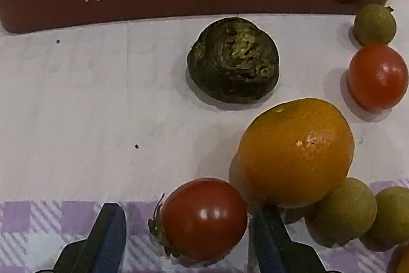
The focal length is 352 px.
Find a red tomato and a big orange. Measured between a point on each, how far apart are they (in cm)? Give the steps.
Red tomato: at (204, 219), depth ≈ 10.5 cm
Big orange: at (293, 151), depth ≈ 10.5 cm
Difference across the image ≈ 3.4 cm
Depth difference = 10.5 − 10.5 = 0.0 cm
Straight-line distance = √(difference across the image² + depth difference²) = √(3.4² + 0.0²) = 3.4 cm
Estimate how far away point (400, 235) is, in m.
0.111
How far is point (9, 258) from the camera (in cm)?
11.5
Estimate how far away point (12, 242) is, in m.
0.118
